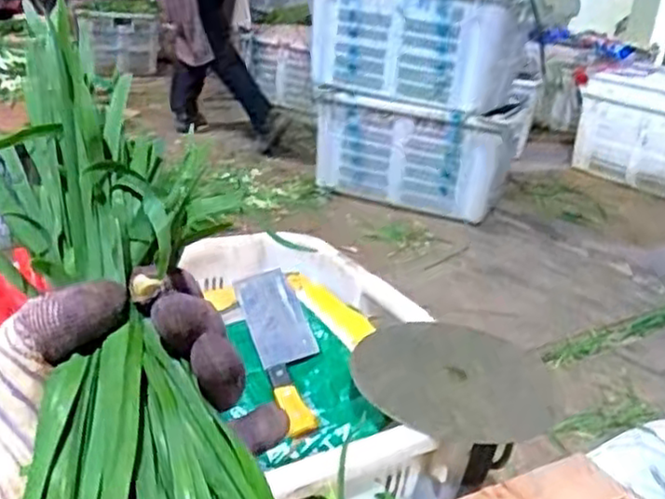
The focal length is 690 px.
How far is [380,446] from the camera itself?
58.8 centimetres

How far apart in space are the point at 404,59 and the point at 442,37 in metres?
0.12

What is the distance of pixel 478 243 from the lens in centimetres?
183.2

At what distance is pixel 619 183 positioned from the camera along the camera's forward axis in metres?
2.38

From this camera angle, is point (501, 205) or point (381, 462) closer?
point (381, 462)

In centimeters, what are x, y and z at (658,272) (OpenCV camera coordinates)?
(86.5, 6.0, 182.2)

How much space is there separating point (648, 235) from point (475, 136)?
64.4 centimetres

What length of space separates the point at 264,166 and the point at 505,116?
2.513 ft

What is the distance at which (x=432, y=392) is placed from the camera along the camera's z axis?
2.129 feet

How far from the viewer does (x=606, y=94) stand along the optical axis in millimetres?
2293

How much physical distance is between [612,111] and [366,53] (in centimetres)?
97.5

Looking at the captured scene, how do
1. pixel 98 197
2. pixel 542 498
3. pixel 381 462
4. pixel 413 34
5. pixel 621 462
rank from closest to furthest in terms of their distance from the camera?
pixel 98 197 → pixel 381 462 → pixel 542 498 → pixel 621 462 → pixel 413 34

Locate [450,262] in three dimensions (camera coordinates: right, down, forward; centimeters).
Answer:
(29.8, 3.2, 173.9)

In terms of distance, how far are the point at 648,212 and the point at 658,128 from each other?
0.971ft

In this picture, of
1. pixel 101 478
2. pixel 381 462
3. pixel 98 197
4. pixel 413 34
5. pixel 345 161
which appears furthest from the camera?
pixel 345 161

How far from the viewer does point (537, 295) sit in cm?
161.0

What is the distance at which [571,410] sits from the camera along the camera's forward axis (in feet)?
3.98

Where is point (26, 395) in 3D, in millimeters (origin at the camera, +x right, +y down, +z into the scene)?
(-124, 59, 278)

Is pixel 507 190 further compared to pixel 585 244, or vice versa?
pixel 507 190

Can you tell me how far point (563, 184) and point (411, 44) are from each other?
2.851 ft

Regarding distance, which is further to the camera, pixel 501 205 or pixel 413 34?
pixel 501 205

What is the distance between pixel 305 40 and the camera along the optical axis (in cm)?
260.1

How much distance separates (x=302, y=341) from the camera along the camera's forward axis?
781 millimetres
